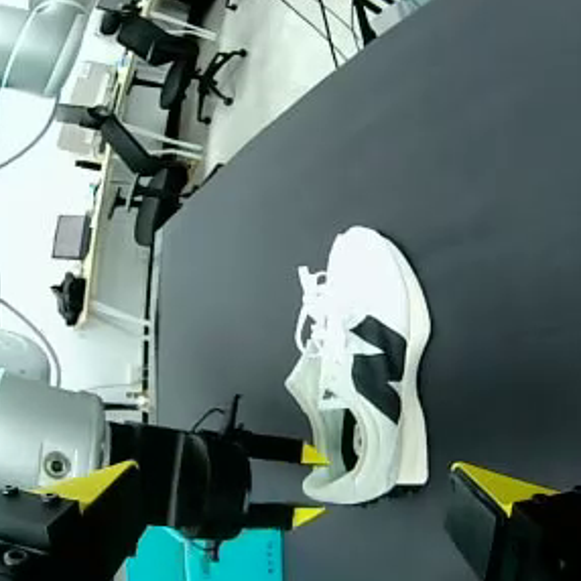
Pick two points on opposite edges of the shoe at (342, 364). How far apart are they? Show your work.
Physical span ≈ 12.1 cm
Opposite edges: (297, 364), (417, 366)
Apparent span = √((417 - 297)² + (366 - 364)²) = 120 px
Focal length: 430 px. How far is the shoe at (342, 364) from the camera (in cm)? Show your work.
Distance = focal length × physical span / apparent span = 430 × 12.1 / 120 = 43.4 cm
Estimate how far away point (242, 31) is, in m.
2.975
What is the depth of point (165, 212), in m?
2.440
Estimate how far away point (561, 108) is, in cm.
31.1
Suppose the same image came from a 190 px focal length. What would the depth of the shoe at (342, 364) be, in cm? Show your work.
Distance = focal length × physical span / apparent span = 190 × 12.1 / 120 = 19.2 cm
